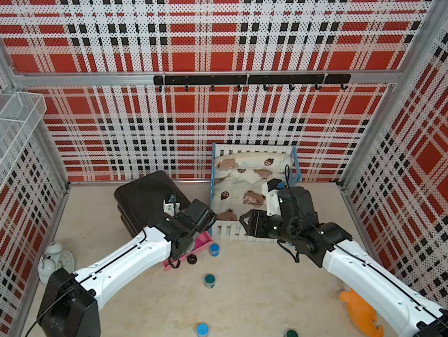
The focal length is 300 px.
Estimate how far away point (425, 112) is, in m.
0.851
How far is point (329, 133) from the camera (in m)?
1.103
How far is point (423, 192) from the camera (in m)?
0.858
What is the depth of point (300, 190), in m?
0.624
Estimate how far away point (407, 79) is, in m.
0.895
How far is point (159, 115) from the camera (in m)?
1.053
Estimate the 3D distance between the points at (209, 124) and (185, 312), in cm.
65.6
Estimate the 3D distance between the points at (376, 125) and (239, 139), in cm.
47.3
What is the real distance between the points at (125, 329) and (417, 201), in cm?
93.6
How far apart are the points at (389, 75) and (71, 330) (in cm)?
108.7
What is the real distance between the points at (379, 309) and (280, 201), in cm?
26.1
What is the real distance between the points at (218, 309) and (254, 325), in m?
0.115
